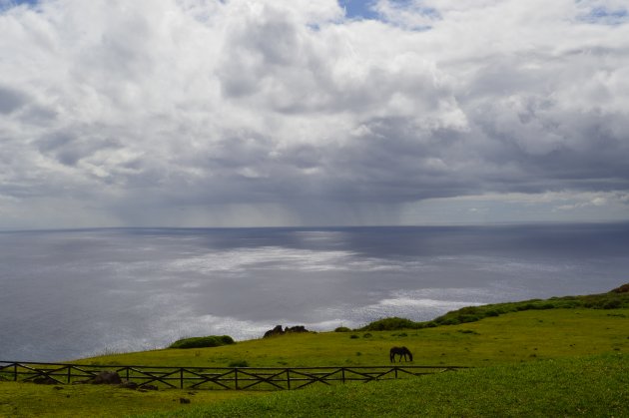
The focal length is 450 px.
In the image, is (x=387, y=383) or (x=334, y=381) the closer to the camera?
(x=387, y=383)

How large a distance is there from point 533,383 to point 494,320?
48794 mm

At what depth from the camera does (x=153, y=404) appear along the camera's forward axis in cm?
3012

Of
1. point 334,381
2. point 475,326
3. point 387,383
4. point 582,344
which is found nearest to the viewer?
point 387,383

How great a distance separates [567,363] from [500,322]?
134ft

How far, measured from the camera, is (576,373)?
3039 cm

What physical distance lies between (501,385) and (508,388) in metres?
0.65

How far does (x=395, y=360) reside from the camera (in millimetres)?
49562

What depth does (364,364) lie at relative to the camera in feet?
152

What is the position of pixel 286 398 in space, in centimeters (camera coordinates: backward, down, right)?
(-2853, 1213, -182)

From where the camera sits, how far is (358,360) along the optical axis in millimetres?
48344

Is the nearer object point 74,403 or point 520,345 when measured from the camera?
point 74,403

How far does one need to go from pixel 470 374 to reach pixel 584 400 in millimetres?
7756

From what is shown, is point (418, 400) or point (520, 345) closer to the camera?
point (418, 400)

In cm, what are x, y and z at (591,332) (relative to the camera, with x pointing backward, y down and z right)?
(-5828, 1617, 3618)

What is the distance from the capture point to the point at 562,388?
90.8 ft

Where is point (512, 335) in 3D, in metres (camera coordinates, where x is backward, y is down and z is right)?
(-60.84, 17.29, 27.02)

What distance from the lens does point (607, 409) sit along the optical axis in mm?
24312

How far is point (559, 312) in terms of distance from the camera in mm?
77438

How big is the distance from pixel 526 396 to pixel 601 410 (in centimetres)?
383

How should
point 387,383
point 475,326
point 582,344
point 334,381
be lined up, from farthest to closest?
point 475,326 > point 582,344 > point 334,381 > point 387,383

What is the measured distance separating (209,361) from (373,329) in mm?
31456

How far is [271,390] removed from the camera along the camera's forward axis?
3662 centimetres
